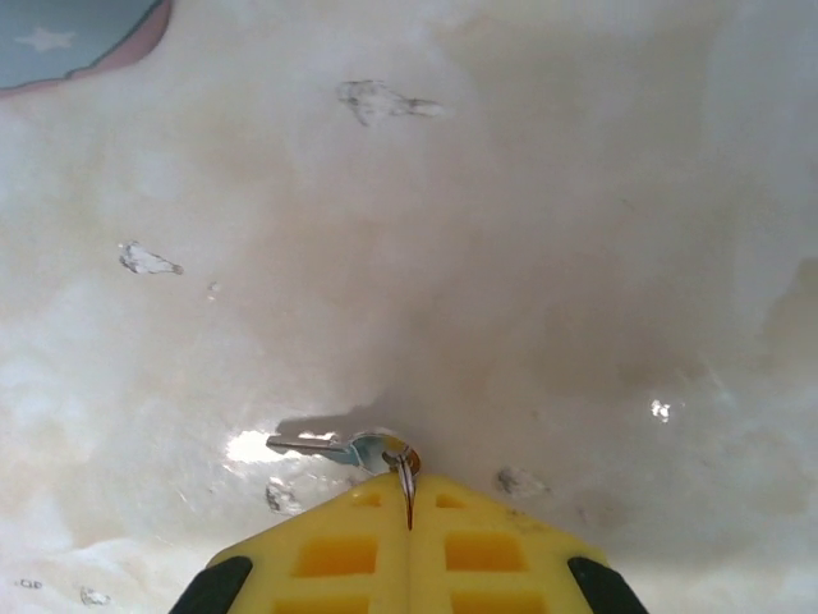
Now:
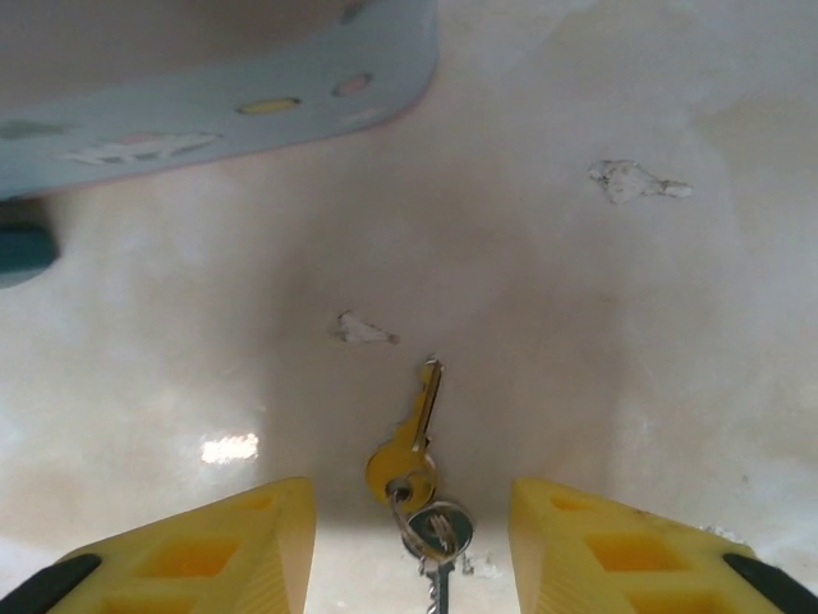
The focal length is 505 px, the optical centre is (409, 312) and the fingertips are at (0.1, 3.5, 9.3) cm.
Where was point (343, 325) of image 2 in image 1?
[132, 256]
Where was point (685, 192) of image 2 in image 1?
[435, 110]
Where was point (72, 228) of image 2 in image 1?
out of view
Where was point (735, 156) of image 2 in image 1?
[480, 71]
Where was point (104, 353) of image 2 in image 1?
out of view
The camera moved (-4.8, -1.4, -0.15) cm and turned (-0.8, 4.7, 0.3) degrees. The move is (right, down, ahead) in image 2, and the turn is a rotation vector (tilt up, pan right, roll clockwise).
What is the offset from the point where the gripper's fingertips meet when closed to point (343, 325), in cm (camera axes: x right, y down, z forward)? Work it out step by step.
Same point in image 1: (132, 256)
Lens distortion: small
Corrected for the turn = (132, 256) rotated by (0.8, -4.7, -0.3) degrees = (75, 247)
Shift in x = 75 - 343 = -268 px
Pixels from centre = 75 - 409 = -334 px
Depth = (focal length · move right - pixels from centre · move ahead) / shift = (505 · (-4.8) - (-334) · (-0.15)) / (-268) = (-2424 - 50.1) / (-268) = -2474.1 / (-268) = 9.2 cm
Right of the camera = (x - centre x) · depth / focal length = (343 - 409) · 9.2 / 505 = -1.2 cm
Down from the camera = (y - centre y) · depth / focal length = (325 - 312) · 9.2 / 505 = 0.2 cm
Offset = (right, down, depth) - fingertips = (-1.2, 0.2, 9.2) - (0.1, 3.5, 9.3) = (-1.3, -3.3, -0.1) cm
Between the fingers? no
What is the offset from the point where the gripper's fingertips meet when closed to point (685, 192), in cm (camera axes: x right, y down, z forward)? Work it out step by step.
Same point in image 1: (435, 110)
Lens distortion: small
Corrected for the turn = (435, 110) rotated by (0.8, -4.7, -0.3) degrees = (392, 102)
Shift in x = 392 - 685 = -293 px
Pixels from centre = 392 - 409 = -17 px
Depth = (focal length · move right - pixels from centre · move ahead) / shift = (505 · (-4.8) - (-17) · (-0.15)) / (-293) = (-2424 - 2.55) / (-293) = -2426.55 / (-293) = 8.3 cm
Right of the camera = (x - centre x) · depth / focal length = (685 - 409) · 8.3 / 505 = 4.5 cm
Down from the camera = (y - centre y) · depth / focal length = (192 - 312) · 8.3 / 505 = -2.0 cm
Offset = (right, down, depth) - fingertips = (4.5, -2.0, 8.3) - (0.1, 3.5, 9.3) = (4.4, -5.5, -1.0) cm
Between the fingers? no
